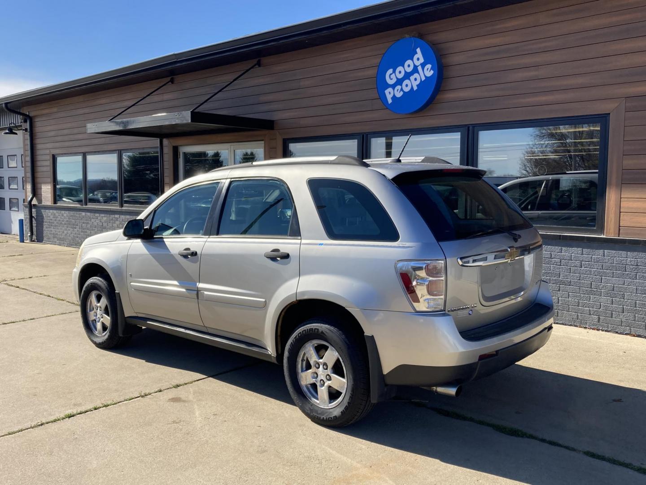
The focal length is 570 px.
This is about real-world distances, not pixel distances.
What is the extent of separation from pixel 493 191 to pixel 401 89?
3887 mm

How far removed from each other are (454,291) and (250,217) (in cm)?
181

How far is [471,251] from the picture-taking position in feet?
11.5

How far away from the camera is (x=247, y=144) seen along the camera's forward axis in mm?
10336

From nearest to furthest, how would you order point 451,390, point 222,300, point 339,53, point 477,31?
point 451,390 < point 222,300 < point 477,31 < point 339,53

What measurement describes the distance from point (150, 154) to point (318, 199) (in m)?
9.11

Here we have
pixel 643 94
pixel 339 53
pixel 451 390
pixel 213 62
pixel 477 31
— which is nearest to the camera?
pixel 451 390

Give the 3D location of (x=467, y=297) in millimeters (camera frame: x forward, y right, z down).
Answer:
(3488, 884, 339)

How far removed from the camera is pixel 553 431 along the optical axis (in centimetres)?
390

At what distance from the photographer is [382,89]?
8078mm

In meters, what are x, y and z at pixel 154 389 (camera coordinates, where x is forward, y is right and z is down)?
(4.66, -1.38, 1.20)

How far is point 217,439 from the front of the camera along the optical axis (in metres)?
3.76

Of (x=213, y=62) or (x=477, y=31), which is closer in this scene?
(x=477, y=31)

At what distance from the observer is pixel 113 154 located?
13359mm

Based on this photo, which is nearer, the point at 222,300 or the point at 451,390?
the point at 451,390

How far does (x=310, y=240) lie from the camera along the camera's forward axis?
3971 mm

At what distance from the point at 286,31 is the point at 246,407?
6.18 meters

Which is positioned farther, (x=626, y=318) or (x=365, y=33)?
(x=365, y=33)

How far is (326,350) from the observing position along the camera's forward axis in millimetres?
3916

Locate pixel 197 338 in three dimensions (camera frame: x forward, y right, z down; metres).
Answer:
(4.82, -1.06, 0.81)

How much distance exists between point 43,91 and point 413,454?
13.8 meters

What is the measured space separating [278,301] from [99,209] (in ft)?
35.6

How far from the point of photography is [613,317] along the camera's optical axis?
638 cm
